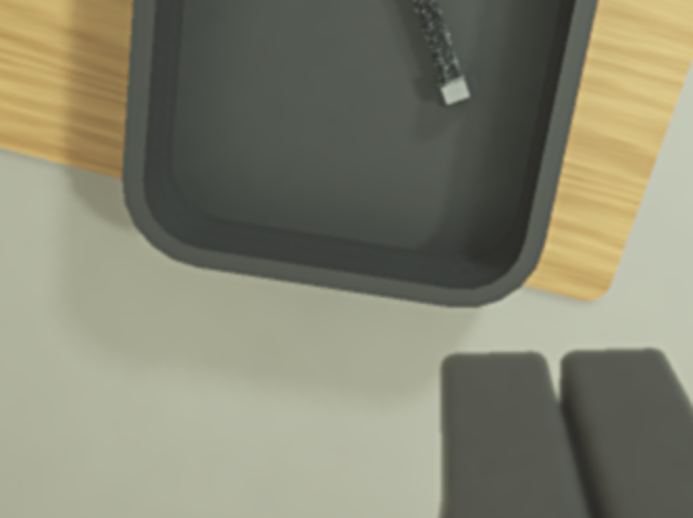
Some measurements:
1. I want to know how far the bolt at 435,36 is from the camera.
Roughly 35.2 centimetres
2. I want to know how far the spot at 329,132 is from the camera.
Roughly 38.1 centimetres
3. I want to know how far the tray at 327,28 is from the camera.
Roughly 36.7 centimetres
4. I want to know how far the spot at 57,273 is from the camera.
Roughly 42.0 centimetres
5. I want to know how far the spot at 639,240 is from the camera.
Roughly 38.9 centimetres
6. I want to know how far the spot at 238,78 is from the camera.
Roughly 37.7 centimetres
